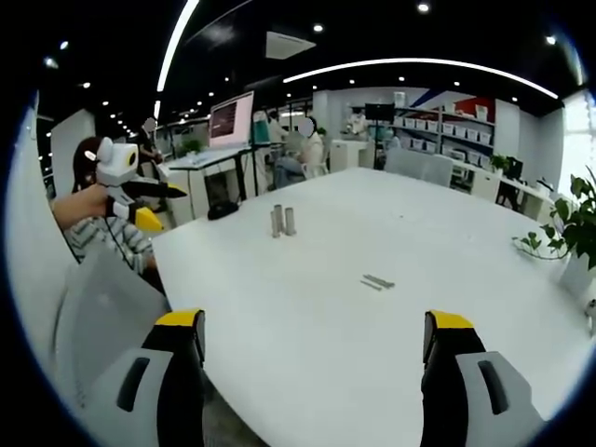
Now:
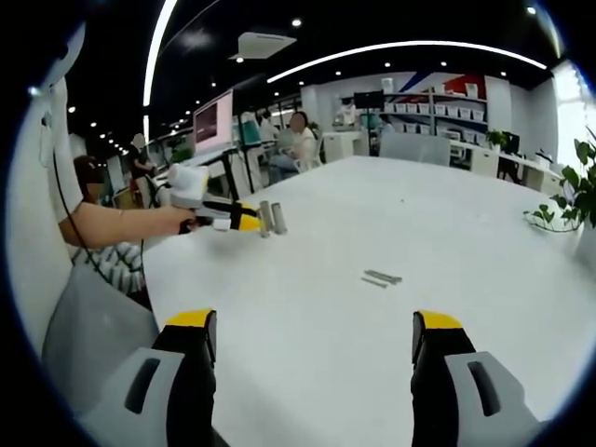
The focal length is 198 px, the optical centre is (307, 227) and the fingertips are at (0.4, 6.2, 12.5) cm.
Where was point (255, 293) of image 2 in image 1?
[265, 286]
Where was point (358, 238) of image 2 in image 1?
[359, 246]
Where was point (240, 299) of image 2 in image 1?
[251, 289]
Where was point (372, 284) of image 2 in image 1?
[369, 287]
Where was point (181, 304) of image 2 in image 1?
[191, 290]
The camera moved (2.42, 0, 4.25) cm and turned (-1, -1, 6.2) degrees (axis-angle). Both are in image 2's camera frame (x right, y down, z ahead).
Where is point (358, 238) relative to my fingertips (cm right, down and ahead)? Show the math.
Same point in image 1: (359, 246)
Lens distortion: small
With the camera's turn undone = (359, 246) rotated by (1, 1, -6.2) degrees = (364, 237)
Disparity in x = 364 - 358 = 6 px, too small to triangulate
Depth by eye: about 36.2 cm
Right of the camera: about 9.4 cm
Down from the camera: about 2.2 cm
Offset = (right, down, depth) - fingertips = (9.4, 2.2, 36.2) - (0.4, 6.2, 12.5) = (9.0, -4.0, 23.7) cm
Would closing now pinch that exact spot? no
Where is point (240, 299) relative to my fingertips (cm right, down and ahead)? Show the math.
Same point in image 1: (251, 289)
Lens distortion: too large to triangulate
Depth by eye: about 26.2 cm
Right of the camera: about -9.7 cm
Down from the camera: about 10.5 cm
Offset = (right, down, depth) - fingertips = (-9.7, 10.5, 26.2) - (0.4, 6.2, 12.5) = (-10.1, 4.3, 13.7) cm
Would closing now pinch that exact spot? no
